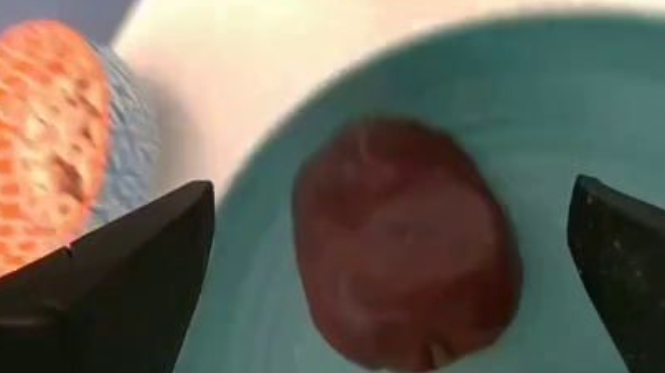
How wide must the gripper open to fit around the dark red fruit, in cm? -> Approx. 5.5 cm
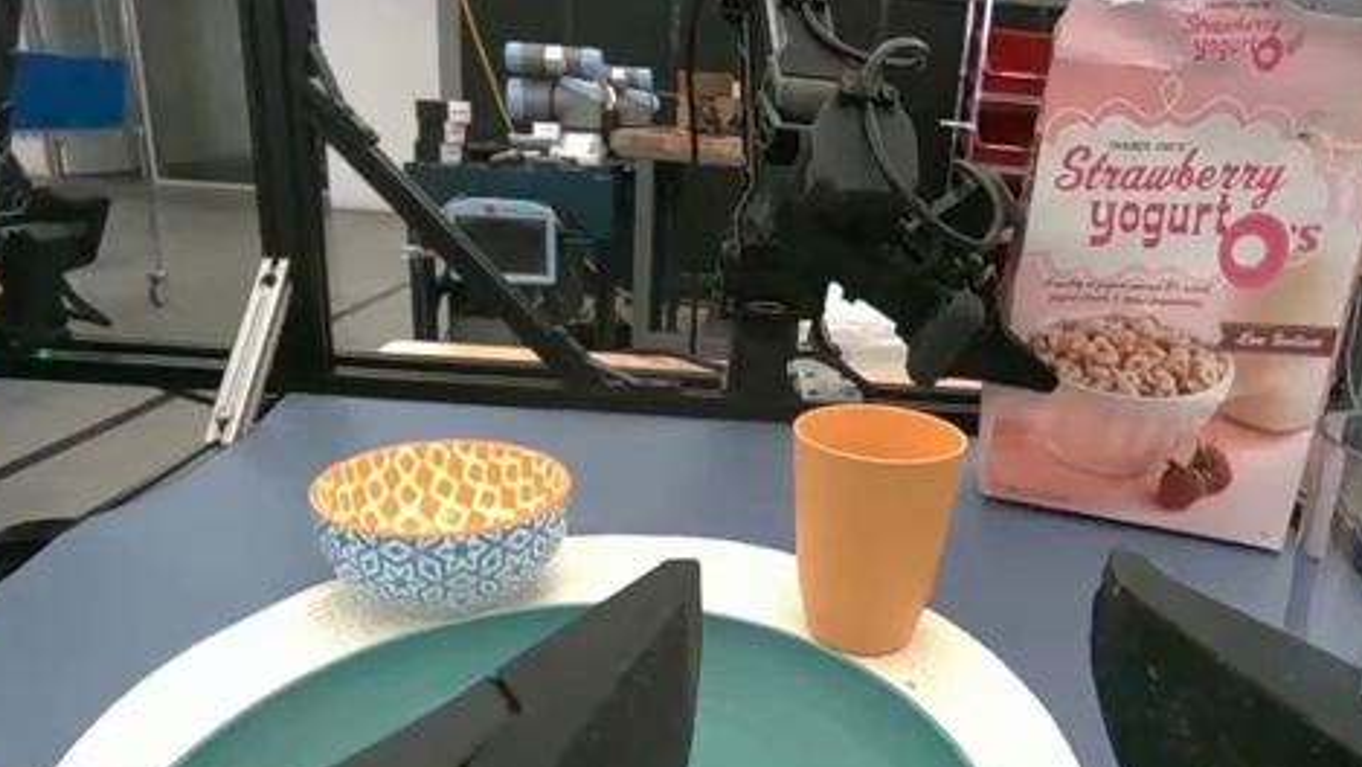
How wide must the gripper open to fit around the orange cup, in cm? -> Approx. 6.8 cm
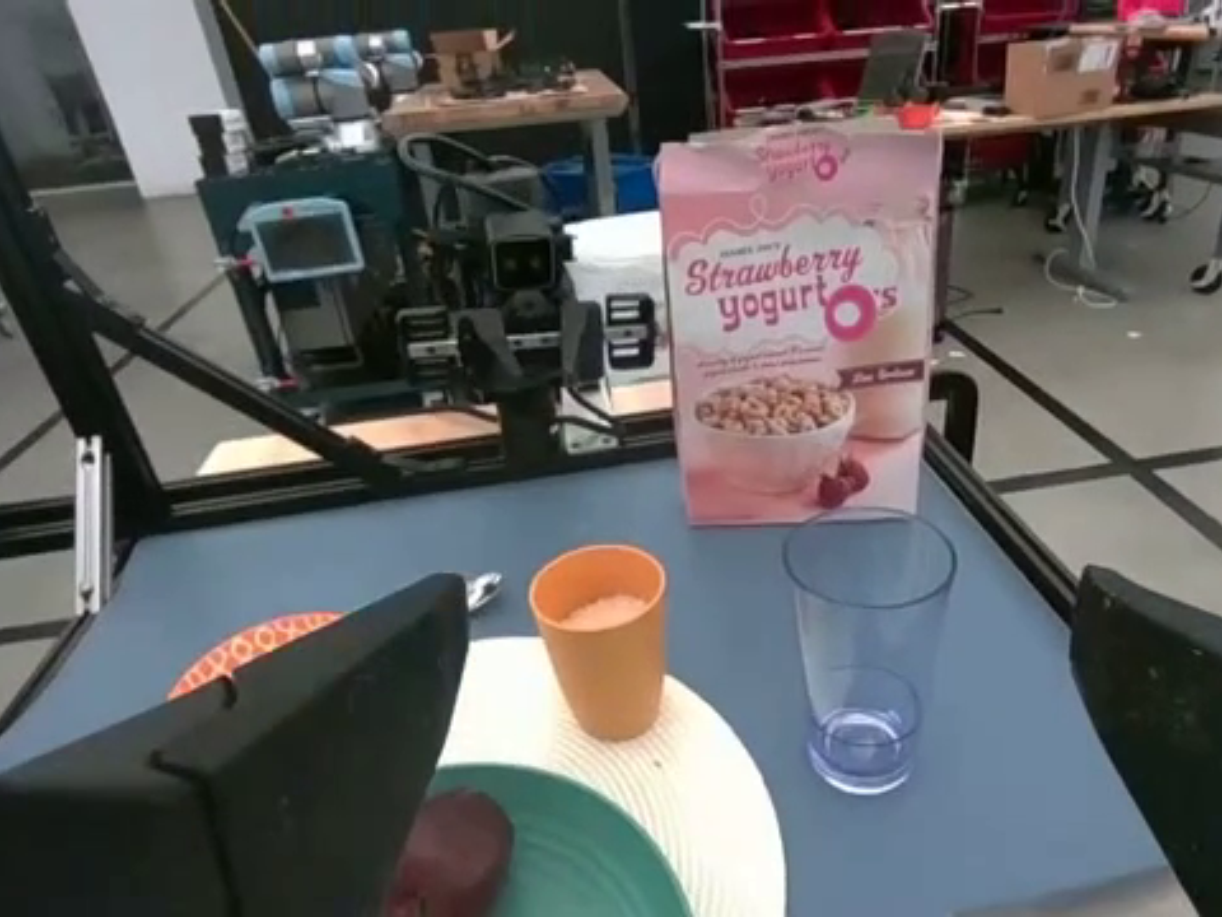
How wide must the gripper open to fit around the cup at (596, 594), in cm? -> Approx. 6.7 cm
